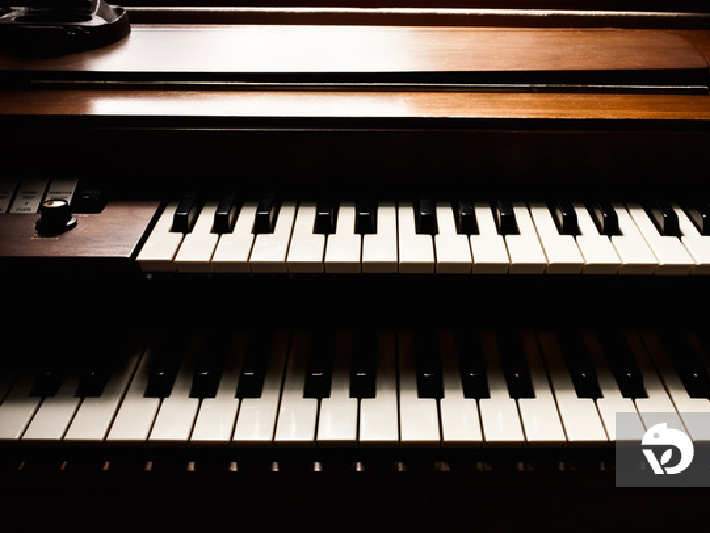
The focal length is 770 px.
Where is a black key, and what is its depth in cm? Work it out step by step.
Location: (364, 364)
Opposite edges: (362, 398), (365, 330)
Size in pixels = √((365 - 362)² + (398 - 330)²) = 68 px
True size ≈ 4.2 cm
Distance from the camera = focal length × true size / size in pixels = 770 × 4.2 / 68 = 47.6 cm
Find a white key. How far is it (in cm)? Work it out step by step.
Location: (267, 402)
Opposite edges: (248, 444), (288, 332)
Size in pixels = √((288 - 248)² + (444 - 332)²) = 119 px
True size ≈ 6.9 cm
Distance from the camera = focal length × true size / size in pixels = 770 × 6.9 / 119 = 44.6 cm
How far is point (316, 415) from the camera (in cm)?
44.4
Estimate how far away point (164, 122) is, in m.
0.46
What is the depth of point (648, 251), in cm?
45.2
